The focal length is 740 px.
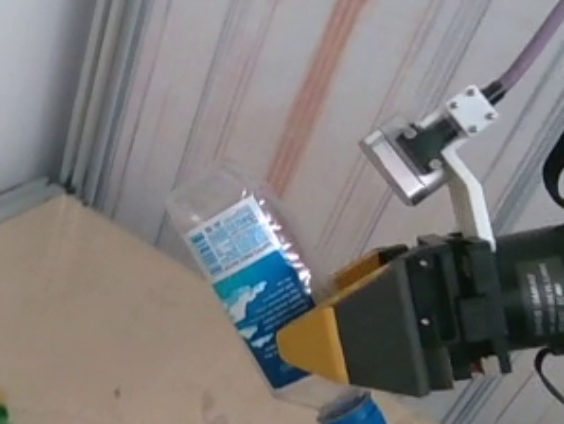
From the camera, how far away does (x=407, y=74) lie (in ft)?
2.475

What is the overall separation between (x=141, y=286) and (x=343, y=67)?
312mm

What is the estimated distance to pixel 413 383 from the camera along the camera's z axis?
0.331 metres

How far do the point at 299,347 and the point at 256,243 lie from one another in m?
0.053

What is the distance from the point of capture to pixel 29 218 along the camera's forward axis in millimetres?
824

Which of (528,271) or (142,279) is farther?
(142,279)

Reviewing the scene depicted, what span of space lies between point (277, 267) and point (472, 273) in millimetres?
86

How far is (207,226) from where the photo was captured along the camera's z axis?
35.6 centimetres

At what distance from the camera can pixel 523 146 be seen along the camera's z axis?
734 millimetres

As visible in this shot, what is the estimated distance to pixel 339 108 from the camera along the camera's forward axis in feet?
2.600

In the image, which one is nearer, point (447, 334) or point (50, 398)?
point (447, 334)

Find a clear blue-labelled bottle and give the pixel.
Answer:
(246, 273)

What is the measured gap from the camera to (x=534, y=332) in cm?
35.6

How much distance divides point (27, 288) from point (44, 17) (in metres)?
0.329

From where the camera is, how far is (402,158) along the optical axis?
36.4cm

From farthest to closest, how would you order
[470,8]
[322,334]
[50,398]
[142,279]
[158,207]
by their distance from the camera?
[158,207] > [142,279] > [470,8] > [50,398] > [322,334]

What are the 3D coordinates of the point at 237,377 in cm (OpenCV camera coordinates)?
(-4.5, 16.5, 73.0)

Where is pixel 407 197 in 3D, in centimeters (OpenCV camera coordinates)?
(5.9, -0.6, 36.9)
